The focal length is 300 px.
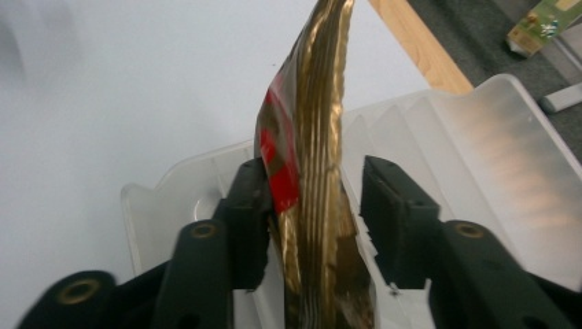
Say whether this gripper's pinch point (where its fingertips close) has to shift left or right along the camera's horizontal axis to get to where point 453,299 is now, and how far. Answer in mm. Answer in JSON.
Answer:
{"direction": "right", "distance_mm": 23}

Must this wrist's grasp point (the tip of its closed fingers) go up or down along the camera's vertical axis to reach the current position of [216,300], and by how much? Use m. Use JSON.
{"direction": "down", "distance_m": 0.017}

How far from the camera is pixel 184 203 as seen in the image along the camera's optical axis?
0.233 metres

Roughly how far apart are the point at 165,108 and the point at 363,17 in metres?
0.221

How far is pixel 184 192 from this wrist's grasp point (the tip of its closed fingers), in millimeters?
155

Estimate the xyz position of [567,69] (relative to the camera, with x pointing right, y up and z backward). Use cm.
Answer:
(107.4, 36.9, -115.1)

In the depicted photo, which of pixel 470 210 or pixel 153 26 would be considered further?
pixel 153 26

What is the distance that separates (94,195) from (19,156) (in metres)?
0.070

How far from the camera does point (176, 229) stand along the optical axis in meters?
0.226

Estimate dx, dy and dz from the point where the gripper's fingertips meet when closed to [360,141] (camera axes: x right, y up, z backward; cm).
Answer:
(5.2, 2.6, -14.9)

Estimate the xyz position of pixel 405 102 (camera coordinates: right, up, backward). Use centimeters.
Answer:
(9.5, 5.1, -24.7)

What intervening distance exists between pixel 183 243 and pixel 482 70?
4.407ft

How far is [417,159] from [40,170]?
1.001 feet

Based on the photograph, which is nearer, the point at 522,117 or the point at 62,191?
the point at 522,117

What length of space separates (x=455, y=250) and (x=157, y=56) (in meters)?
0.291

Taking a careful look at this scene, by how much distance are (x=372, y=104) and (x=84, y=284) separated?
9.92 inches

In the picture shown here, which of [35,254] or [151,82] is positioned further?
[151,82]

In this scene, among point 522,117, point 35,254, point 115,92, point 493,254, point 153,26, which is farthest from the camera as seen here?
point 153,26

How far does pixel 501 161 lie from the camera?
21.2cm

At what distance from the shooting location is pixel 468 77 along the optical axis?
1.101m

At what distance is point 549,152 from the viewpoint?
0.177 m

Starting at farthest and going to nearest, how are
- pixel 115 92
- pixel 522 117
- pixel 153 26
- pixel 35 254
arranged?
pixel 153 26 > pixel 115 92 > pixel 35 254 > pixel 522 117

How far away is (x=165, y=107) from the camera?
0.851 ft

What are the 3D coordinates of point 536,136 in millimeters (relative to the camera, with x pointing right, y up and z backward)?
(150, 17, -181)

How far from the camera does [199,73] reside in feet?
0.898

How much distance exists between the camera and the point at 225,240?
0.067 meters

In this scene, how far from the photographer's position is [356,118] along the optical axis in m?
0.267
